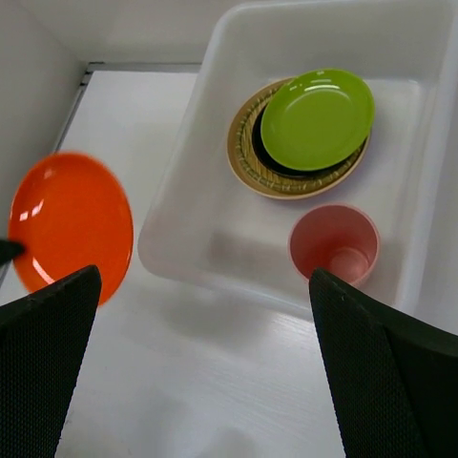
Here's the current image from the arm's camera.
Prompt: farther from the fingertips — the pink cup or the lime green plate near <317, 119>?
Response: The lime green plate.

Prompt: Given a maximum fingertip travel of 39 inches, is the woven bamboo plate near <249, 169> within reach of the gripper? (yes/no)
Response: Yes.

